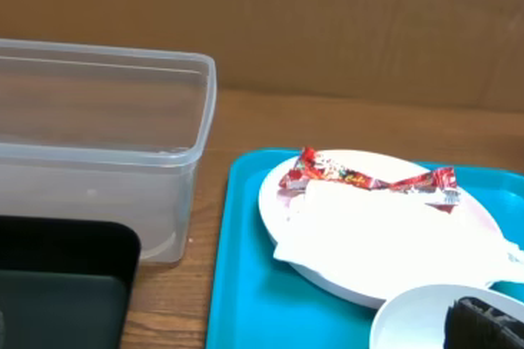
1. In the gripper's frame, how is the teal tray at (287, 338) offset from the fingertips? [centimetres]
Move 3.8 cm to the right, 15.7 cm down and 13.6 cm forward.
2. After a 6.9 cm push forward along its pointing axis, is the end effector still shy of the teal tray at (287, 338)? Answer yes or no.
yes
